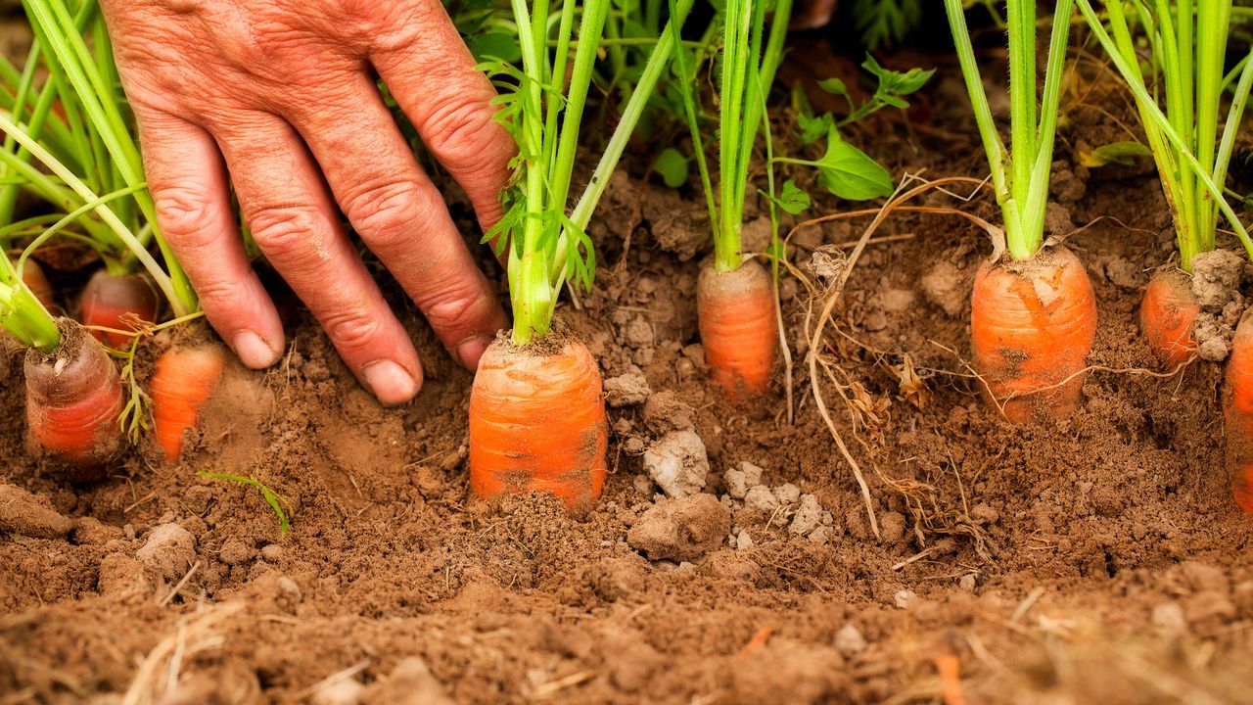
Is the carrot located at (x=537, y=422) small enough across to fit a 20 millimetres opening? No.
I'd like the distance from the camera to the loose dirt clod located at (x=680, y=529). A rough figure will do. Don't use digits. Three hundred twenty-six millimetres.
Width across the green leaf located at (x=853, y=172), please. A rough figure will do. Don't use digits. Fifteen millimetres.
